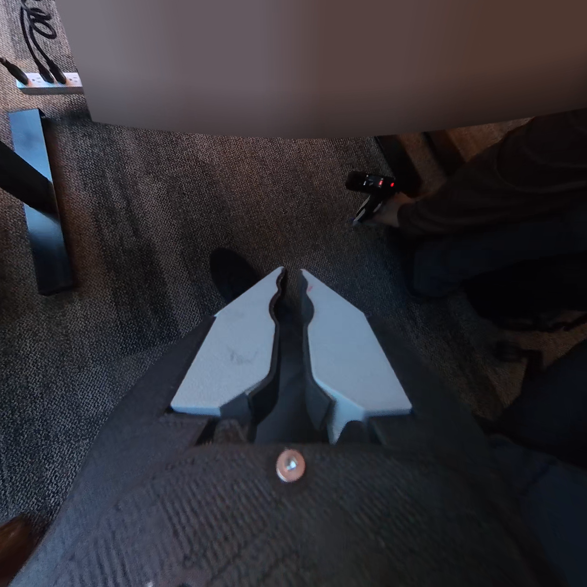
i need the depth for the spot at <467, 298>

It's about 78.4 centimetres away.

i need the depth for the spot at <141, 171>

It's about 73.0 centimetres away.

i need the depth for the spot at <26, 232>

It's about 65.0 centimetres away.

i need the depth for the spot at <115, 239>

It's about 67.5 centimetres away.

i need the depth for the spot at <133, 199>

It's about 70.8 centimetres away.

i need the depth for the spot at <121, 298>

It's about 64.1 centimetres away.

